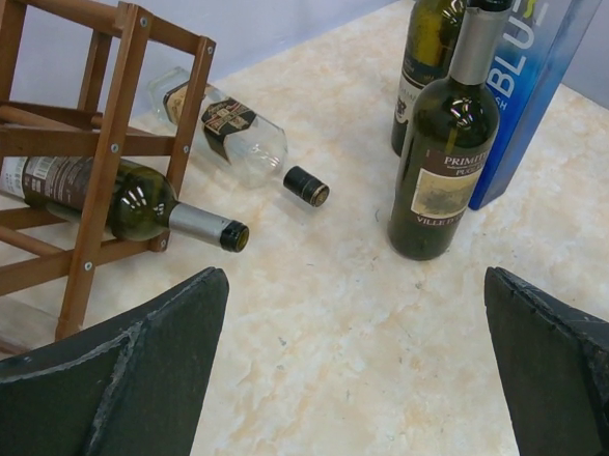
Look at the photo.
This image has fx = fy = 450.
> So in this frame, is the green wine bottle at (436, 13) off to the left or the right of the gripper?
right
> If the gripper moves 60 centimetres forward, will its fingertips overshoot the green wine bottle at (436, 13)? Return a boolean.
true
